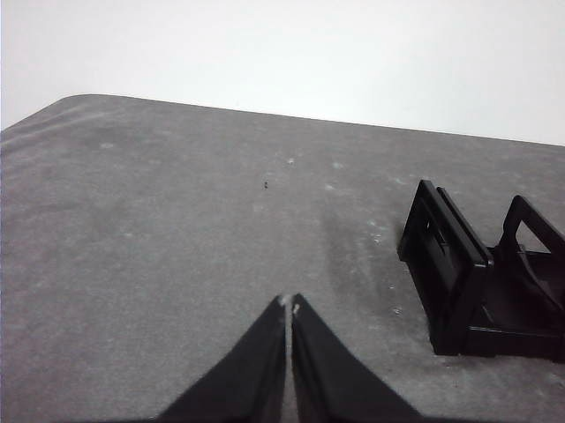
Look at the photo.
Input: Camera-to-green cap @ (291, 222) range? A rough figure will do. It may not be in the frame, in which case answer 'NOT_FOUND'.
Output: NOT_FOUND
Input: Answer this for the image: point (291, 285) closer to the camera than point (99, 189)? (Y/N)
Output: Y
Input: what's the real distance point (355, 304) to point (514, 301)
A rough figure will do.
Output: 0.13 m
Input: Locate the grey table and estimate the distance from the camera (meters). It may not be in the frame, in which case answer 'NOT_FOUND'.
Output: (177, 248), 0.35 m
